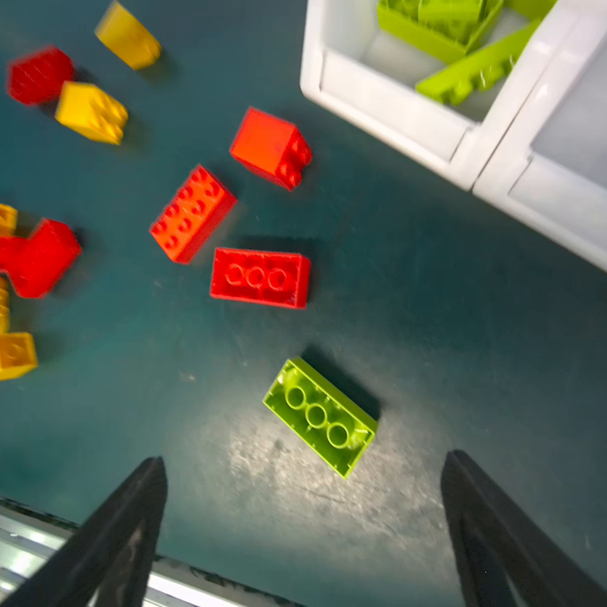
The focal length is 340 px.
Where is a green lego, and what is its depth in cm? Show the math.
Position in the image: (327, 420)
Opposite edges: (301, 437), (340, 391)
Size in the image = sqrt((340 - 301)^2 + (437 - 391)^2) = 60 px
Actual size: about 3.6 cm
Depth = focal length * actual size / size in the image = 340 * 3.6 / 60 = 20.4 cm
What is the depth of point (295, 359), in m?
0.221
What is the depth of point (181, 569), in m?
0.251
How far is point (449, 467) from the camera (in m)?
0.090
